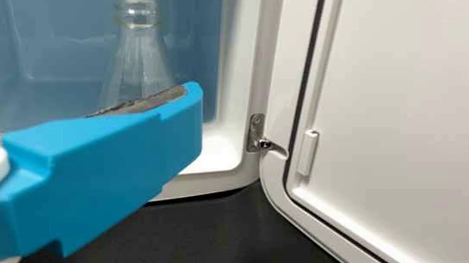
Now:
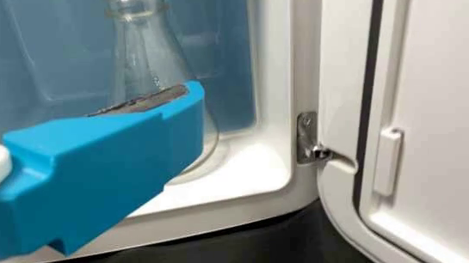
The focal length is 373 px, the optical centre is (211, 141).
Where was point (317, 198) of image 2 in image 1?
[258, 179]
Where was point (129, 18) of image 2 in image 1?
[132, 27]
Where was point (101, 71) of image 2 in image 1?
[82, 59]
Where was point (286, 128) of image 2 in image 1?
[241, 124]
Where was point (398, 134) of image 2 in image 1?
[315, 134]
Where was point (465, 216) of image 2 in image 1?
[350, 189]
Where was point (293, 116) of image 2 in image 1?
[248, 115]
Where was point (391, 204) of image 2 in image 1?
[307, 182]
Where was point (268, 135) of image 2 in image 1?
[225, 128]
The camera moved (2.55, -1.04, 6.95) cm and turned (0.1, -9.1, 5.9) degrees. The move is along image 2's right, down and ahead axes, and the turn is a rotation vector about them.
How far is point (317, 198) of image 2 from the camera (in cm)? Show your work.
Same point in image 1: (258, 179)
Lens distortion: small
With the camera's turn undone = (258, 179) rotated by (-0.1, 9.1, -5.9) degrees = (324, 173)
Shift in y = 173 − 198 = -25 px
Pixels from centre = 173 − 141 = 32 px
Depth = (focal length × move down − pixels from centre × move ahead) ÷ shift = (373 × (-1.04) − 32 × 6.95) ÷ (-25) = (-387.92 − 222.4) ÷ (-25) = -610.32 ÷ (-25) = 24.4 cm
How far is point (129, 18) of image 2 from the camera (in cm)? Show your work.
Same point in image 1: (132, 27)
Lens distortion: small
With the camera's turn undone = (132, 27) rotated by (-0.1, 9.1, -5.9) degrees = (181, 36)
Shift in x = 181 − 129 = 52 px
Pixels from centre = 181 − 211 = -30 px
Depth = (focal length × move right − pixels from centre × move ahead) ÷ shift = (373 × 2.55 − (-30) × 6.95) ÷ 52 = (951.15 − (-208.5)) ÷ 52 = 1159.65 ÷ 52 = 22.3 cm
